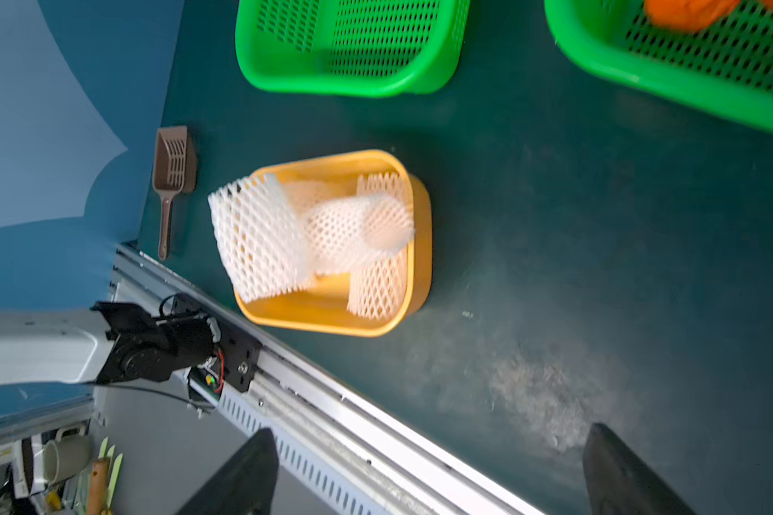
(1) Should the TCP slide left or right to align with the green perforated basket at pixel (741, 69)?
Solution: Right.
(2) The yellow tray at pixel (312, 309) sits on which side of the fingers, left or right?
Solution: Left.
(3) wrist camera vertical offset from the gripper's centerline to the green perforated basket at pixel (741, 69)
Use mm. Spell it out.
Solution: Up: seventy millimetres.
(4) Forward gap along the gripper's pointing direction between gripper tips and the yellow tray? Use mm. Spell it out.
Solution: Two hundred ninety-five millimetres.
